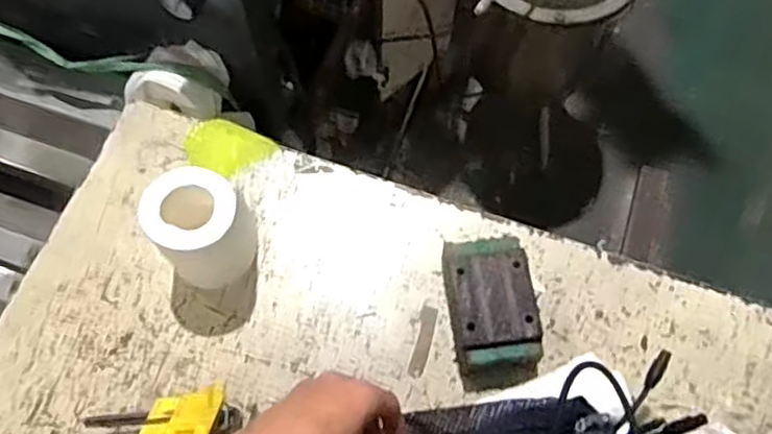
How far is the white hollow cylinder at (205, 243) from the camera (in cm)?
61.1
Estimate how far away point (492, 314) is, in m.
0.585
